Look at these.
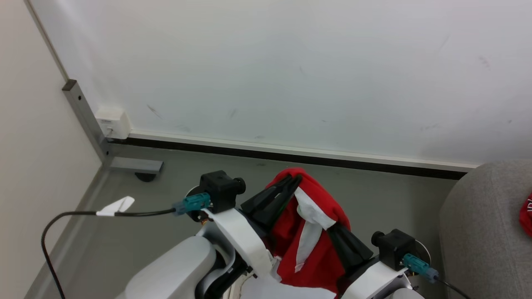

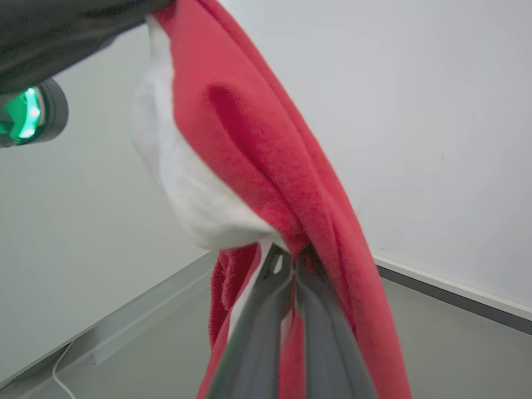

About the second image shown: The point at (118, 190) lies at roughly 654 mm from the camera.
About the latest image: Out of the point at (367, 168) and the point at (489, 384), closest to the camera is the point at (489, 384).
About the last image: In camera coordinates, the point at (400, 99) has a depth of 513 mm.
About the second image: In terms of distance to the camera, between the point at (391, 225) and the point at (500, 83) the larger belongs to the point at (391, 225).
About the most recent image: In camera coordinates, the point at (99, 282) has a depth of 649 mm.
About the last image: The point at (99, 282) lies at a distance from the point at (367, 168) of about 671 mm.
